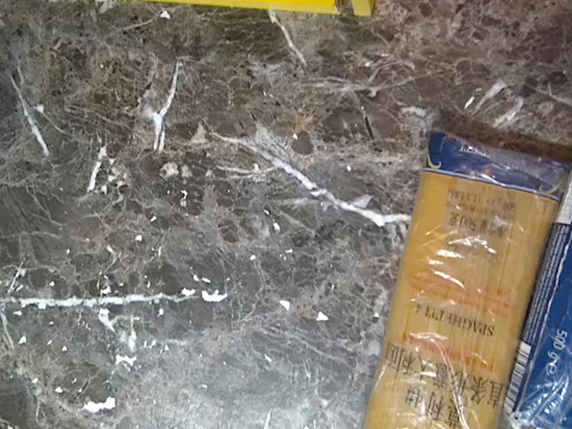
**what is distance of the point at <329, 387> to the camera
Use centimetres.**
34.2 cm.

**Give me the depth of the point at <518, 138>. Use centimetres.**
32.0 cm.

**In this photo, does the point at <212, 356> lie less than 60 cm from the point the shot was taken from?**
Yes.

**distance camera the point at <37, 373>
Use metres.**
0.405 m.

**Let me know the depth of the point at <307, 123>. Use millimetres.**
354 mm.

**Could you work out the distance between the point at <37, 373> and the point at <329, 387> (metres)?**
0.258 m.

